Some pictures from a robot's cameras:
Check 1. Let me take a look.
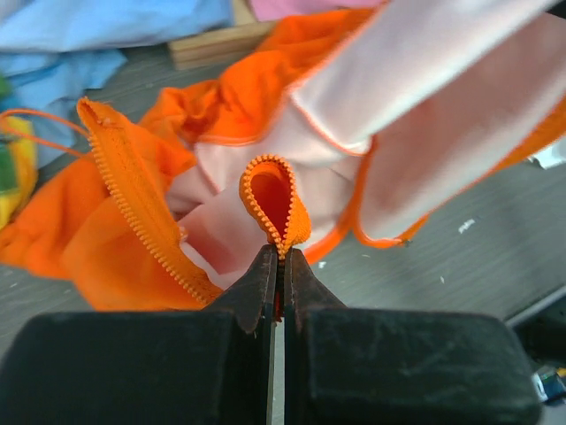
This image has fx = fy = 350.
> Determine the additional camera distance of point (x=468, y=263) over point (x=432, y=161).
22.9 cm
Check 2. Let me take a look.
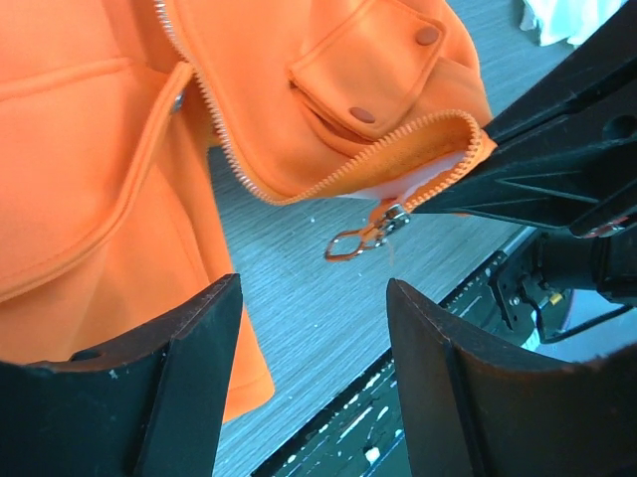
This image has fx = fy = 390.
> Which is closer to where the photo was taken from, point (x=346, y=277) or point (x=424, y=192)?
point (x=424, y=192)
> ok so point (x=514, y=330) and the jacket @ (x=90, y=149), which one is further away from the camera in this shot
point (x=514, y=330)
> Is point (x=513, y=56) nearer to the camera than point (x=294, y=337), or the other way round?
point (x=294, y=337)
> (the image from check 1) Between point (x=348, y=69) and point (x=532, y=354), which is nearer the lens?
point (x=348, y=69)
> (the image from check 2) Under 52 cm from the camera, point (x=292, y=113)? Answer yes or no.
yes
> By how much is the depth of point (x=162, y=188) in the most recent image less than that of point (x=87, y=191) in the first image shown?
18.9 cm
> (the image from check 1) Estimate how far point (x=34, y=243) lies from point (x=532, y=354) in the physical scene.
67.2 cm
